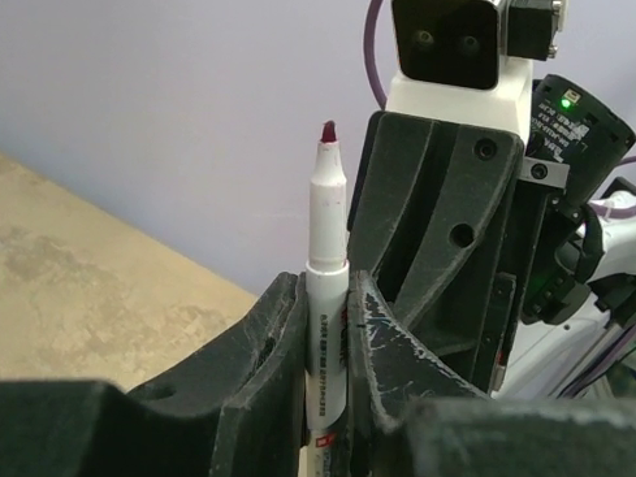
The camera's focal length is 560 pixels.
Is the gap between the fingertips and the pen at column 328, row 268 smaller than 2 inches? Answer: Yep
